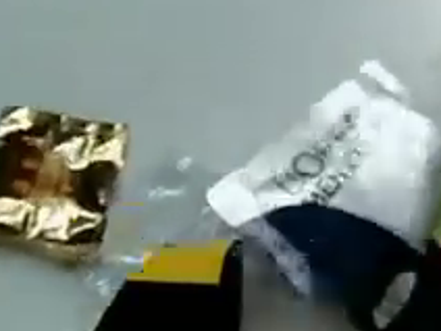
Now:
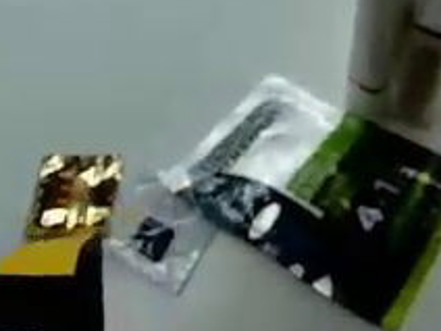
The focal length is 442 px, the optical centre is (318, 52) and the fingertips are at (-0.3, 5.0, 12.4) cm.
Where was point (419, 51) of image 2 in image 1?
out of view
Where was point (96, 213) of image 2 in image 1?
[78, 218]
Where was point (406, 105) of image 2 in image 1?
out of view
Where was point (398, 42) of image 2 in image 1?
out of view
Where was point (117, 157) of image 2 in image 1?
[121, 129]
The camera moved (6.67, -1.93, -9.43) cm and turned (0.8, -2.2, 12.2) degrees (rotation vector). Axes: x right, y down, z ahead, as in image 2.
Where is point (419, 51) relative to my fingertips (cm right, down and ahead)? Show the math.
Match in image 1: out of view, so can't triangulate
Depth ≈ 25.1 cm
Right of the camera = (x - centre x) * depth / focal length = (419 - 318) * 25.1 / 442 = 5.7 cm
Down from the camera = (y - centre y) * depth / focal length = (51 - 52) * 25.1 / 442 = -0.1 cm
From the fingertips = (right, down, depth) - fingertips = (5.7, -0.1, 25.1) - (-0.3, 5.0, 12.4) = (6.0, -5.1, 12.7) cm
Between the fingers? no
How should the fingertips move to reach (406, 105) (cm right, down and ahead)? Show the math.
Match in image 1: out of view, so can't triangulate
Depth ≈ 28.0 cm
Right of the camera = (x - centre x) * depth / focal length = (406 - 318) * 28.0 / 442 = 5.6 cm
Down from the camera = (y - centre y) * depth / focal length = (105 - 52) * 28.0 / 442 = 3.4 cm
From the fingertips = (right, down, depth) - fingertips = (5.6, 3.4, 28.0) - (-0.3, 5.0, 12.4) = (5.9, -1.6, 15.6) cm
Between the fingers? no
